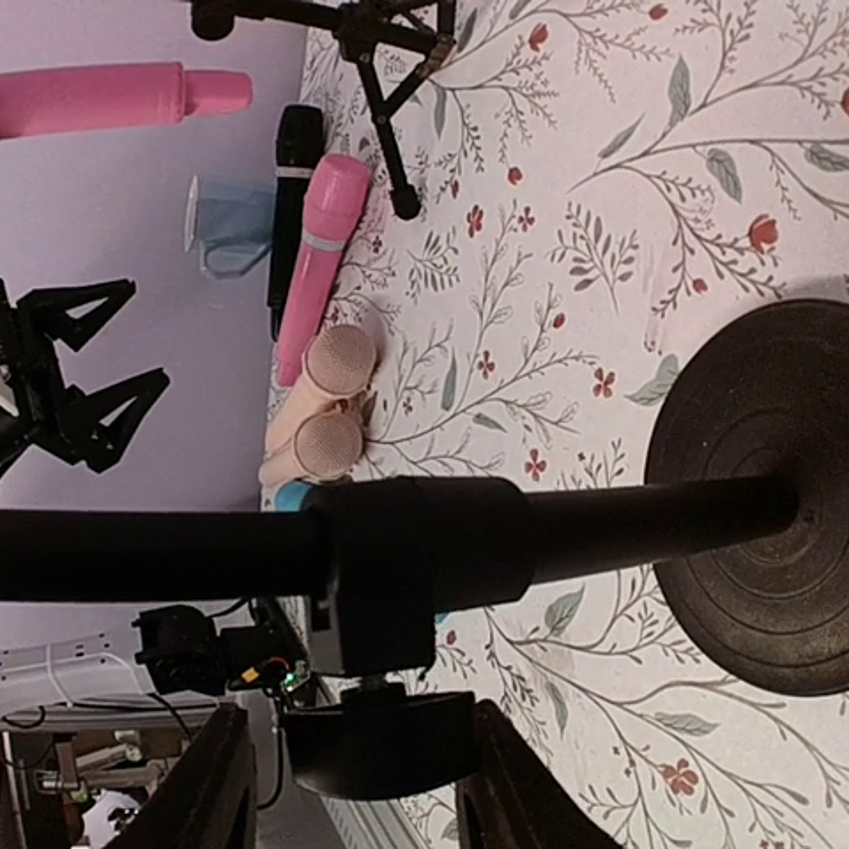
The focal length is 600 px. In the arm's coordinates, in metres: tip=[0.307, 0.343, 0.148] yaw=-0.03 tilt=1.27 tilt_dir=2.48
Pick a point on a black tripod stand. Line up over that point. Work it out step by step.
Black tripod stand: at (361, 25)
Spot straight below the gripper: (757, 621)
Offset right in the picture: about -0.128 m
Offset up in the picture: about 0.292 m
Picture right, in the arm's axes = (cos(yaw), sin(yaw)) = (cos(-0.03), sin(-0.03)) = (1.000, -0.030)
Picture up, in the arm's axes = (-sin(yaw), cos(yaw)) = (0.030, 1.000)
Move = offset right * picture right + offset up * picture up = -0.128 * (1.000, -0.030) + 0.292 * (0.030, 1.000) = (-0.119, 0.296) m
Goal = tip + move = (0.307, 0.343) + (-0.119, 0.296) = (0.188, 0.639) m
Distance to move = sqrt((-0.119)^2 + 0.296^2) = 0.319 m
Lined up before the move (within 0.02 m)? 0.319 >= 0.02, so no
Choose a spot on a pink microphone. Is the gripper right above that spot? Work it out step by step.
Pink microphone: at (333, 202)
Spot straight below the gripper: (757, 621)
Offset right in the picture: about -0.274 m
Offset up in the picture: about 0.261 m
Picture right, in the arm's axes = (cos(yaw), sin(yaw)) = (cos(-0.03), sin(-0.03)) = (1.000, -0.030)
Picture up, in the arm's axes = (-sin(yaw), cos(yaw)) = (0.030, 1.000)
Move = offset right * picture right + offset up * picture up = -0.274 * (1.000, -0.030) + 0.261 * (0.030, 1.000) = (-0.266, 0.269) m
Goal = tip + move = (0.307, 0.343) + (-0.266, 0.269) = (0.041, 0.612) m
Distance to move = sqrt((-0.266)^2 + 0.269^2) = 0.378 m
Lined up (within 0.02 m)? 0.378 >= 0.02, so no
